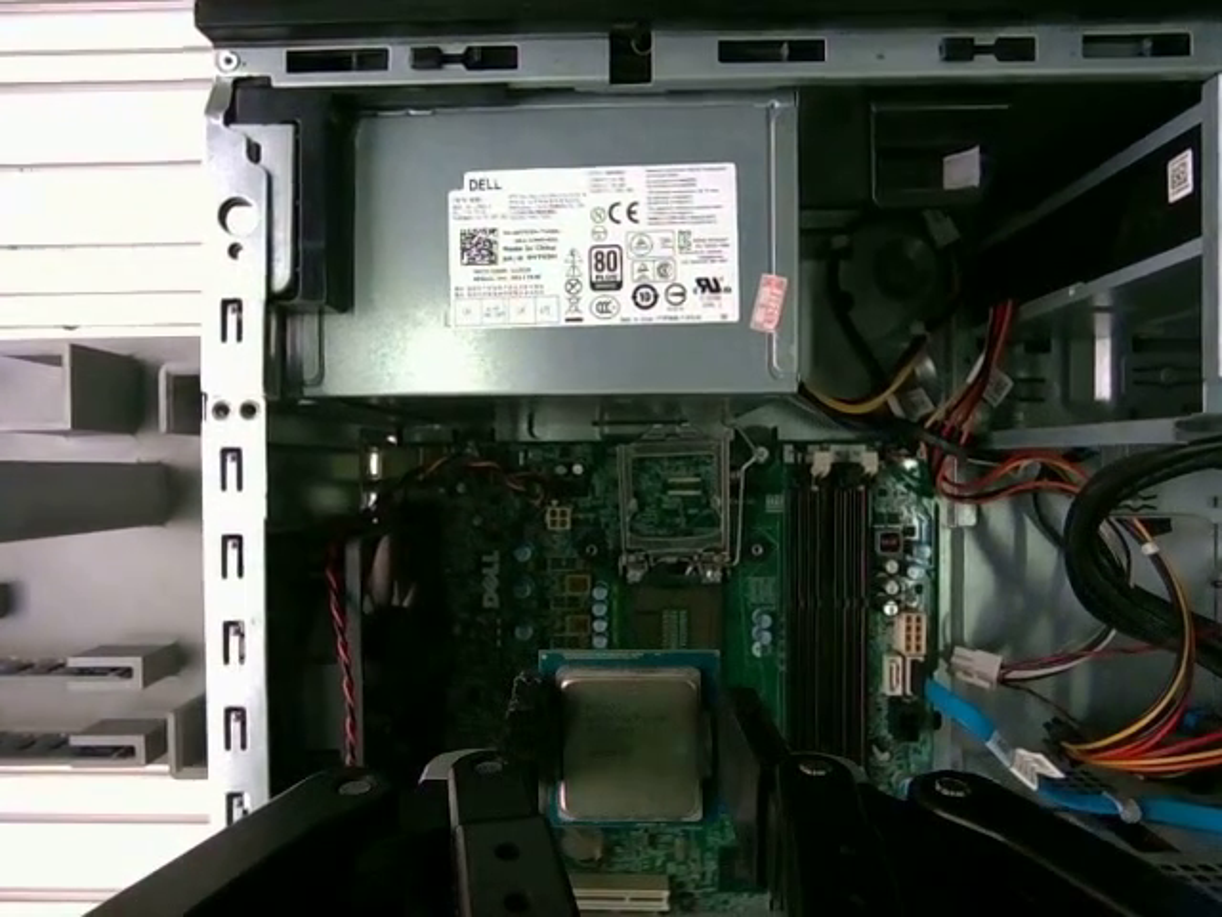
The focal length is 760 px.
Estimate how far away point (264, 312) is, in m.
0.192
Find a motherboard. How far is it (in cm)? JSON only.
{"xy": [575, 595], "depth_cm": 34.5}
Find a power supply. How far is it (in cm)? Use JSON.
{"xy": [556, 316], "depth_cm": 20.4}
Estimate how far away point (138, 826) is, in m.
0.364
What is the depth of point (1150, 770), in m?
0.289
